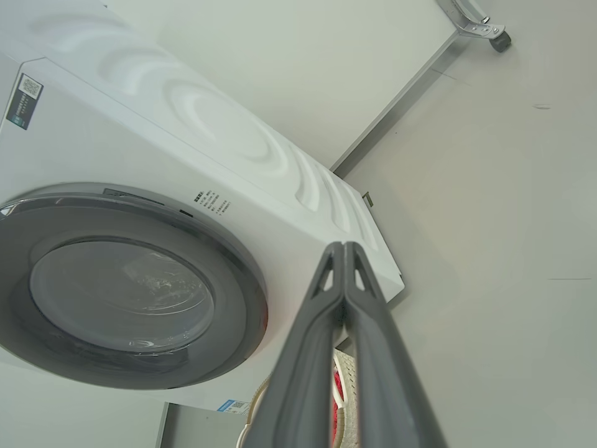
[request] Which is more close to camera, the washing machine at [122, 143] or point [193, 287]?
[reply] The washing machine at [122, 143].
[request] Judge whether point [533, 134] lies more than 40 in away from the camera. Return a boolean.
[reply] False
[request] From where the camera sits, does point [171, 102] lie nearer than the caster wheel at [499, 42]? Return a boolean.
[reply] True
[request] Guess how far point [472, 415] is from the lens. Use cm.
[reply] 38.2 cm.
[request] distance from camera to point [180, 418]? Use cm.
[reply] 122.9 cm.
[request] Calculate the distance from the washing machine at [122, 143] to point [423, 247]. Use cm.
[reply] 55.9 cm.
